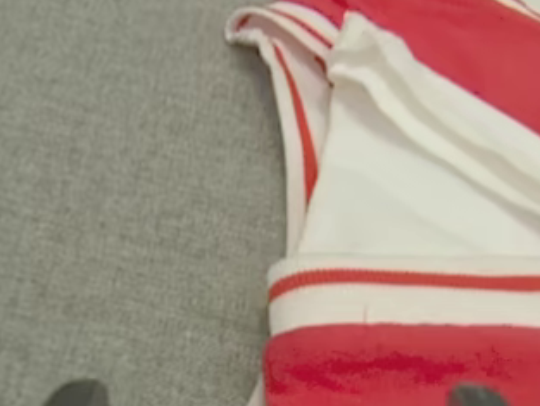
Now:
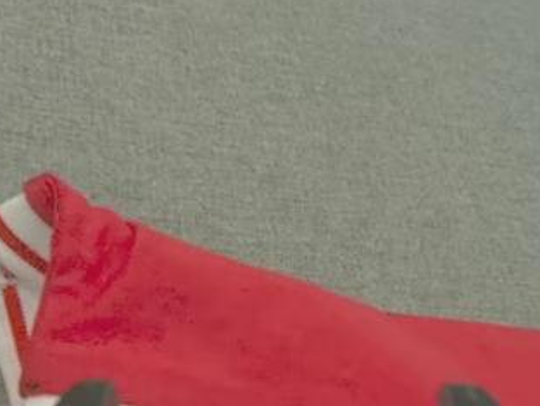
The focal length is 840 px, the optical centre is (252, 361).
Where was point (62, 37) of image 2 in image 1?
hidden
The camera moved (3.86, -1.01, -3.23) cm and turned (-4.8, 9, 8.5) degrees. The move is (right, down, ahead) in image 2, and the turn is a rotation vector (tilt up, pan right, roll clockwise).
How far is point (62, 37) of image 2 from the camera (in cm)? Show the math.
Same point in image 1: hidden, so can't triangulate
Estimated depth ≈ 27.0 cm
